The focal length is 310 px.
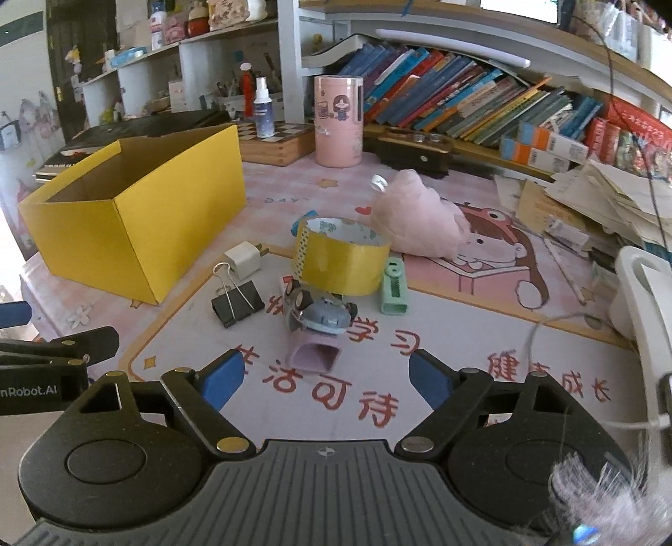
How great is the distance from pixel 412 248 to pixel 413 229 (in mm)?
23

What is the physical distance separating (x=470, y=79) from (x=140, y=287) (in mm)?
648

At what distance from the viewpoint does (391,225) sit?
296 mm

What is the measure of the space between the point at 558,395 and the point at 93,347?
7.58 inches

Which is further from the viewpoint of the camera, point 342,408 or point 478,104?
point 478,104

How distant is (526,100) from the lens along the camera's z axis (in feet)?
1.476

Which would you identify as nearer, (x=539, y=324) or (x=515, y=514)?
(x=515, y=514)

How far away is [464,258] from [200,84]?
91.7 centimetres

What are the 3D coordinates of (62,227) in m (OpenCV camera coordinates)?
(-0.272, -0.054, 0.238)

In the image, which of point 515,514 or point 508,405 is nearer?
point 515,514

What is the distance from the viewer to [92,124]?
1051 millimetres

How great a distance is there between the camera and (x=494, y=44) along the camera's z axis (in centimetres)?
45.8

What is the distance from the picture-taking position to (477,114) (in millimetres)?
521

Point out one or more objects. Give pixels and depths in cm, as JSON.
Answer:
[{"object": "pink plush", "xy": [416, 221], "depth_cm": 28.6}, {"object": "empty yellow cardboard box", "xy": [139, 214], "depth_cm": 23.0}, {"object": "pink cylinder", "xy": [338, 122], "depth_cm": 46.9}, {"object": "black binder clip", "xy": [237, 300], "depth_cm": 26.1}, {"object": "yellow tape roll", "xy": [342, 263], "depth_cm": 23.6}, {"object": "spray bottle", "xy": [263, 109], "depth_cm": 49.9}]

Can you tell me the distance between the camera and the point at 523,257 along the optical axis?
32.6 cm

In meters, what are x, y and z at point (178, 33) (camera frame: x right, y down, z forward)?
(-0.431, -0.724, 0.638)

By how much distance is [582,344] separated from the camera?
0.223 m

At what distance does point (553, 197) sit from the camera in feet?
1.378
